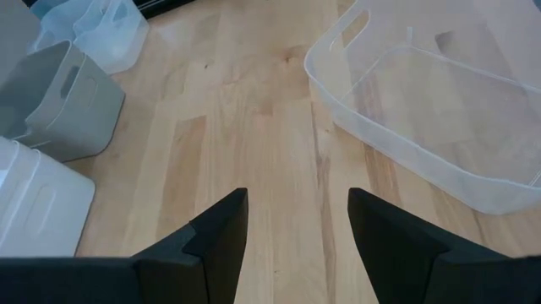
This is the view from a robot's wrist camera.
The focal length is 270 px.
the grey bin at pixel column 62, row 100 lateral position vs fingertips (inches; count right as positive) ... -11.0
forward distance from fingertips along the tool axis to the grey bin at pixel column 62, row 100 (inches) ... 9.9
